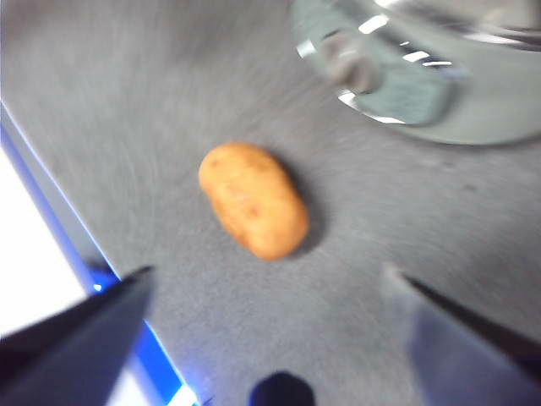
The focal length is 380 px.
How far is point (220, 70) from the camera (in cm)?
33.0
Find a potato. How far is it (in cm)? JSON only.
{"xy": [256, 202], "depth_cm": 26.4}
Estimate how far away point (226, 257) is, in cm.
29.6
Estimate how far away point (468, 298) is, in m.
0.28
